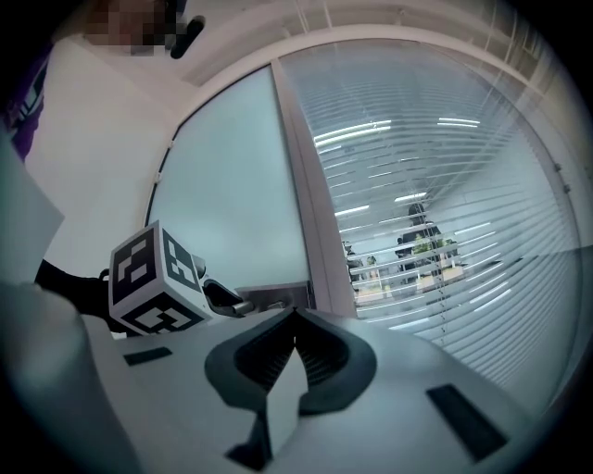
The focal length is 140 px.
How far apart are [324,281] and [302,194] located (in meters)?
0.159

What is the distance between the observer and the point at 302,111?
30.8 cm

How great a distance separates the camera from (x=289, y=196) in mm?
289

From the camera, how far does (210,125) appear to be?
1.727 feet

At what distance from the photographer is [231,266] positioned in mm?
306

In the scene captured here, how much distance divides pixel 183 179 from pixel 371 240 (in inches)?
27.82

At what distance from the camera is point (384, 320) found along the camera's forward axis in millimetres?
180

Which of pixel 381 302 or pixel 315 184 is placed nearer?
pixel 381 302

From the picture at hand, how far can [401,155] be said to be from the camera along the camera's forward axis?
21.3cm

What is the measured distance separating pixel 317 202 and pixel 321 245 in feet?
0.256

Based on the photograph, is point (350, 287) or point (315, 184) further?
point (315, 184)

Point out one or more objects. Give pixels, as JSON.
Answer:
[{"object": "blinds", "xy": [462, 167]}]

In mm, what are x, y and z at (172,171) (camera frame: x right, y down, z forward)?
(-653, -349, 557)

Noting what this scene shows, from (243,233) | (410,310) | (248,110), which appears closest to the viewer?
(410,310)

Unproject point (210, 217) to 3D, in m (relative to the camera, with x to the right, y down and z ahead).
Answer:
(-0.244, -0.058, 0.363)

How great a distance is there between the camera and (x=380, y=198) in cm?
21.7

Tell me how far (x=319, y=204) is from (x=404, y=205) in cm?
15.0

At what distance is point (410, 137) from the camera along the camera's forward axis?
0.689ft
